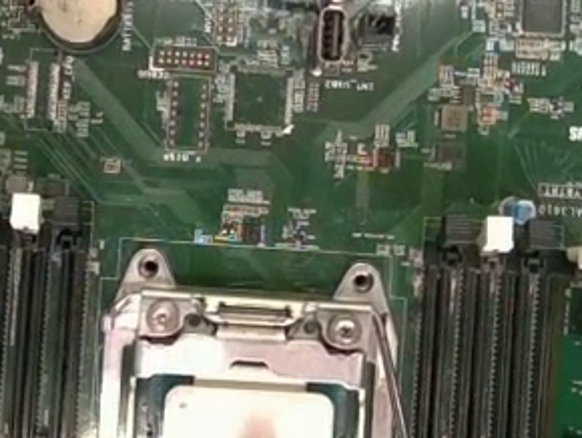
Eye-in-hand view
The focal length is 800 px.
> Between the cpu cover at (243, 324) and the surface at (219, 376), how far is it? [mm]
14 mm or so.
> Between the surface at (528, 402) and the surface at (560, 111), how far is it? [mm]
77 mm or so.
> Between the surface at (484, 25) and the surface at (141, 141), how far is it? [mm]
96 mm or so.
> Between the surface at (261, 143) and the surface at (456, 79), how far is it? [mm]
54 mm or so.
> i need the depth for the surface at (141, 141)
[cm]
About 20.6 cm from the camera.
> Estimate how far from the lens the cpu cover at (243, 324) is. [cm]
The depth is 20.2 cm.
